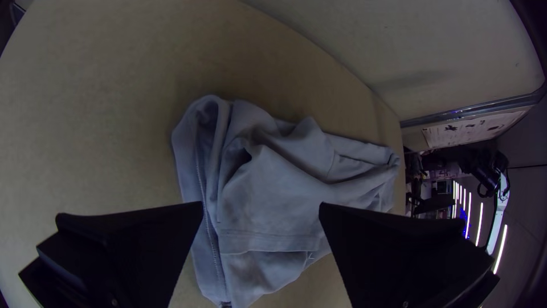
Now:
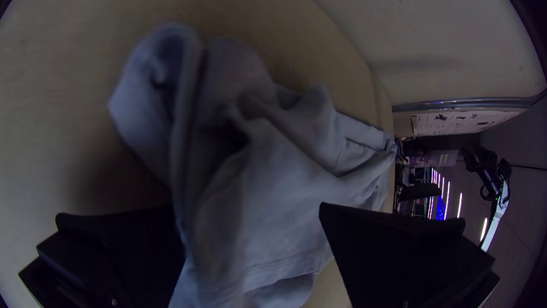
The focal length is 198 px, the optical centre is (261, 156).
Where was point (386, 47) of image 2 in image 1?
[382, 69]
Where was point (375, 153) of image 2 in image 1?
[375, 167]
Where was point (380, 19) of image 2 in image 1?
[371, 46]
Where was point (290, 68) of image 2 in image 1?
[287, 105]
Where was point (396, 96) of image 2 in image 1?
[402, 112]
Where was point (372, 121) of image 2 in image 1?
[373, 138]
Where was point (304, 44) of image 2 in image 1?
[300, 83]
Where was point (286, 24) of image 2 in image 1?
[284, 71]
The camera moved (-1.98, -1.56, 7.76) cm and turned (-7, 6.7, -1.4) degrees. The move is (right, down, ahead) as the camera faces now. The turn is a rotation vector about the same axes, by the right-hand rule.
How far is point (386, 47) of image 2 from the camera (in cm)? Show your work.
Same point in image 1: (382, 69)
Lens distortion: too large to triangulate
Depth ≈ 36.4 cm
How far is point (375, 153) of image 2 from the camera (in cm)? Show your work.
Same point in image 1: (375, 167)
Lens distortion: too large to triangulate
Depth ≈ 35.5 cm
